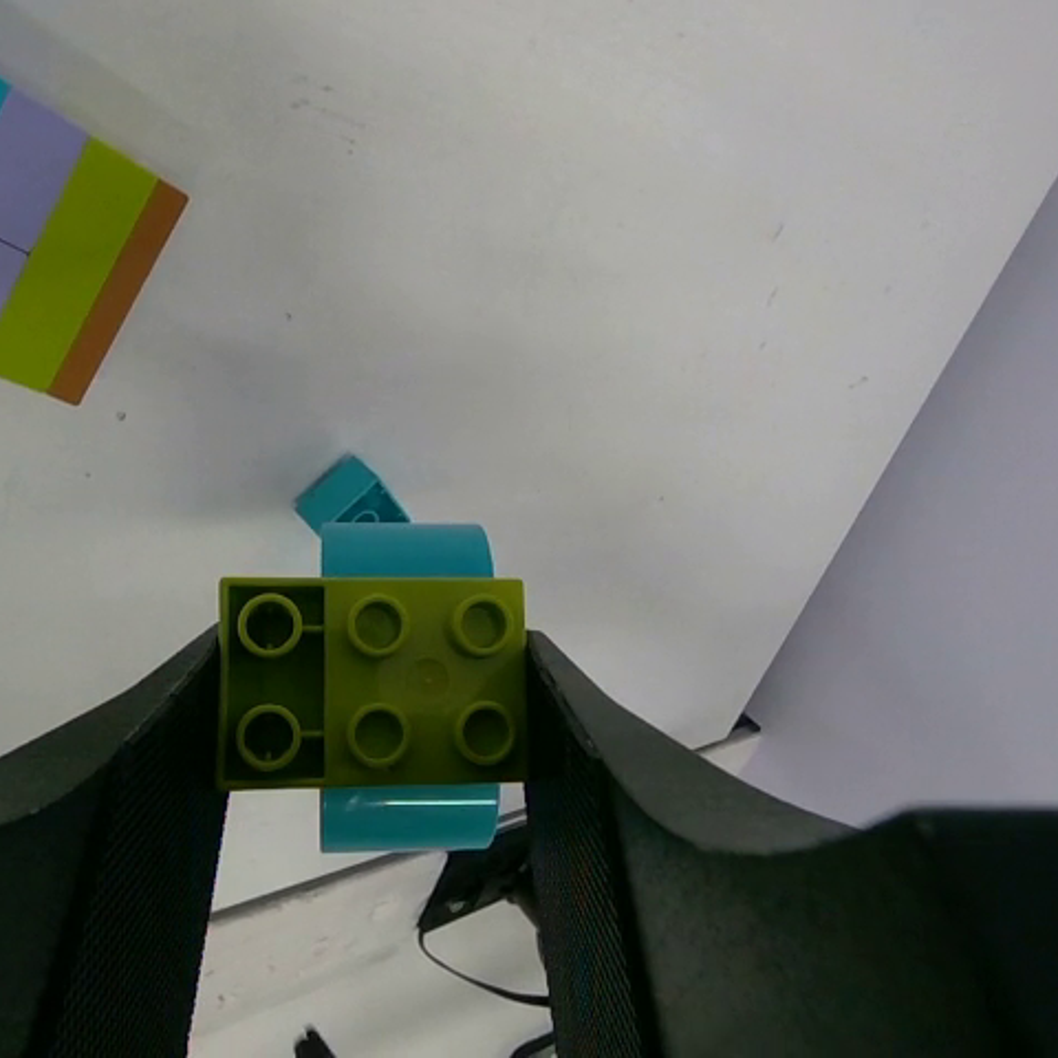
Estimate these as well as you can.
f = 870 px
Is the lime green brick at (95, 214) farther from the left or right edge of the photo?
Right.
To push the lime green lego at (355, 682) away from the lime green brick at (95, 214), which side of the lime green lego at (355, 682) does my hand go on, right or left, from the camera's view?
Left.
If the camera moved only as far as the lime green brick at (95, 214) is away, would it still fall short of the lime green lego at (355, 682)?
No.
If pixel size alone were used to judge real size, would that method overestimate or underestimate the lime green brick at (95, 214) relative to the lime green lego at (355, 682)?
Underestimate.
